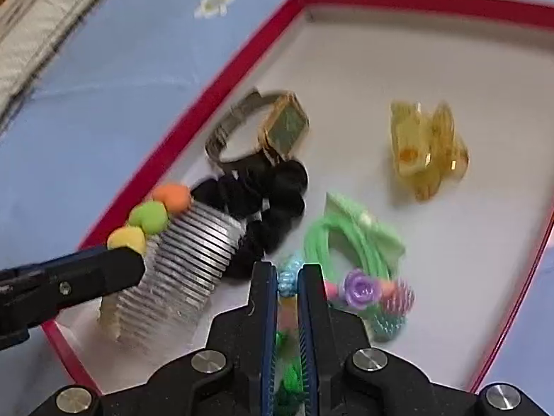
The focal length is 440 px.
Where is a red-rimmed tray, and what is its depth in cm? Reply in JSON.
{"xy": [513, 67], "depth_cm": 20.9}
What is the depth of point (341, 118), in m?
0.245
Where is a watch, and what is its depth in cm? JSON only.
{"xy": [285, 125], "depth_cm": 24.0}
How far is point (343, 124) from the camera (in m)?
0.241
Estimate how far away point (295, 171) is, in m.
0.220
